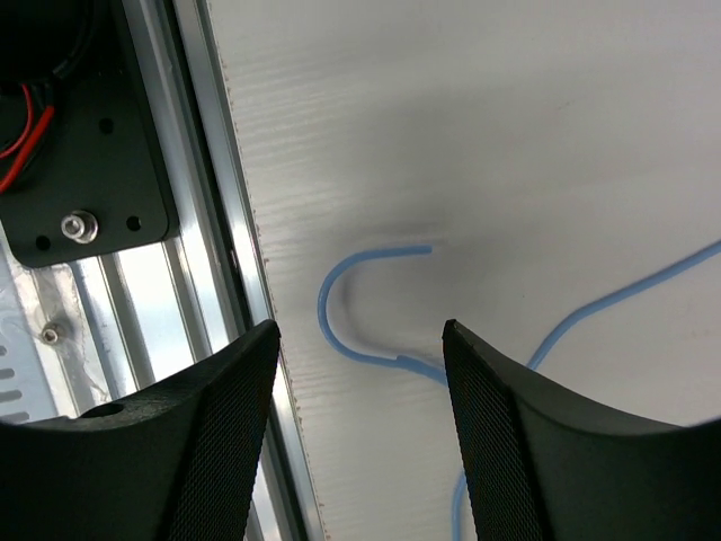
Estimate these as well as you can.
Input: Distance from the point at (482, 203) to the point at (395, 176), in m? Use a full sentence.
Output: The segment joining the point at (395, 176) and the point at (482, 203) has a length of 0.039 m.
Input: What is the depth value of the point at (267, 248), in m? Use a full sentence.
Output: The distance between the lens and the point at (267, 248) is 0.194 m.
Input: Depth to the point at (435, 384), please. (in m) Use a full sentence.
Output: The distance from the camera to the point at (435, 384) is 0.205 m.
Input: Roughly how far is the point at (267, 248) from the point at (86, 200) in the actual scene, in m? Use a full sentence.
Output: The vector from the point at (267, 248) to the point at (86, 200) has a length of 0.076 m.
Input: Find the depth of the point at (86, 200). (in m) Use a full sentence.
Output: Relative to the camera, the point at (86, 200) sits at a depth of 0.180 m.
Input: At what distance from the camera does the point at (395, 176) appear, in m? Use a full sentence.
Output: As far as I can tell, the point at (395, 176) is 0.188 m from the camera.
